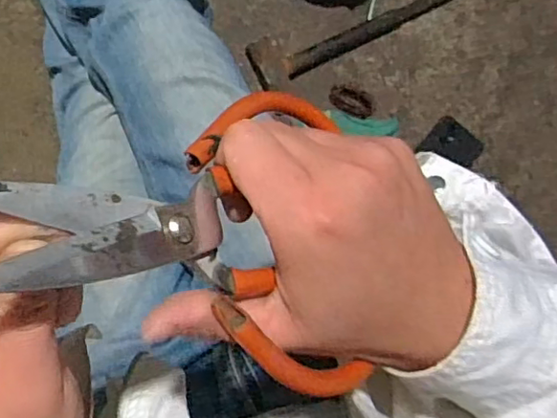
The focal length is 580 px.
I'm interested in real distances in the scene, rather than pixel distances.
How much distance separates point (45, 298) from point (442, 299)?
0.493 feet

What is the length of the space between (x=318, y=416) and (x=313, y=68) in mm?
545

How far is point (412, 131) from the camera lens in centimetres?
89.0

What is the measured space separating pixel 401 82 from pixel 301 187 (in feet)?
2.322

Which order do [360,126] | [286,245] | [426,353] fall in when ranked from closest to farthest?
[286,245], [426,353], [360,126]

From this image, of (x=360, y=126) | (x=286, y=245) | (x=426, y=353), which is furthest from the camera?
(x=360, y=126)

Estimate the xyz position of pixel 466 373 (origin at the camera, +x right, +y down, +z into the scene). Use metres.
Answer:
(0.073, 0.065, 0.259)

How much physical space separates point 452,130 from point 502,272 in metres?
0.644

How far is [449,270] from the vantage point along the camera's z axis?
250 mm

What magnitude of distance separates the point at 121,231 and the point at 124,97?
39.5 cm

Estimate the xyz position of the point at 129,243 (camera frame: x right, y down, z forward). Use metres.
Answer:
(-0.050, 0.011, 0.190)

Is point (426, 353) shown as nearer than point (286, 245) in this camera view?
No

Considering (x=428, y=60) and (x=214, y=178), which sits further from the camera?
(x=428, y=60)

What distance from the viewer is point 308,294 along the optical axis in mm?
225

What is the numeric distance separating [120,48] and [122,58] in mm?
11

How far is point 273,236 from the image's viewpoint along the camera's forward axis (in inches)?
8.66

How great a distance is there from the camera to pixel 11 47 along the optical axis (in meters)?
0.793

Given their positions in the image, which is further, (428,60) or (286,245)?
(428,60)

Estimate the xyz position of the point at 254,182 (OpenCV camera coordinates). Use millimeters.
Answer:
(-10, -11, 220)

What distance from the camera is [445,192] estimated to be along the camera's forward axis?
34.5cm

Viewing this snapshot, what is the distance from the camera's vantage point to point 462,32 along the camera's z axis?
884 mm

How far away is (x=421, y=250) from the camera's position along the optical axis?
24.1 centimetres

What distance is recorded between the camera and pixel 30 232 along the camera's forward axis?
0.174m
